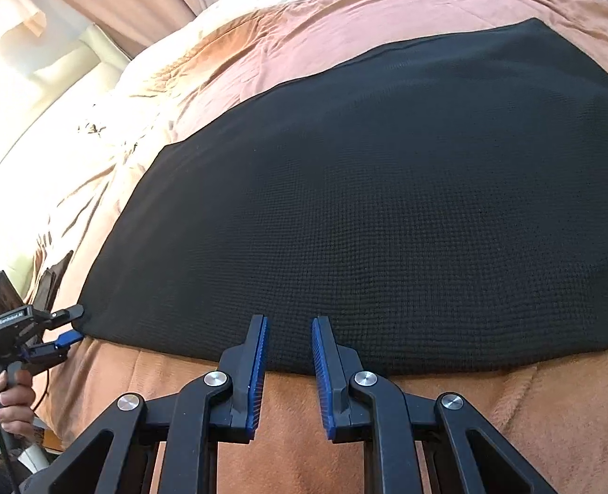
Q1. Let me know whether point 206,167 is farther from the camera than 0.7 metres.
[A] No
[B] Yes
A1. [A]

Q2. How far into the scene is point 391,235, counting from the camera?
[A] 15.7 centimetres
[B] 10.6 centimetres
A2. [A]

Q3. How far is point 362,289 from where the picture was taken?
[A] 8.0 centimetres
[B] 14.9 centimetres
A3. [B]

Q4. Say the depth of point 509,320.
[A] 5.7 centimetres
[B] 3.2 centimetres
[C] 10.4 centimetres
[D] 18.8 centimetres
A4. [C]

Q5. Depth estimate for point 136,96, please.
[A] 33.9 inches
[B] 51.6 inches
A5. [A]

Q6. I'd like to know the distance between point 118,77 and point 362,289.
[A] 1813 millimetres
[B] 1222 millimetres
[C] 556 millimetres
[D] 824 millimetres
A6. [A]

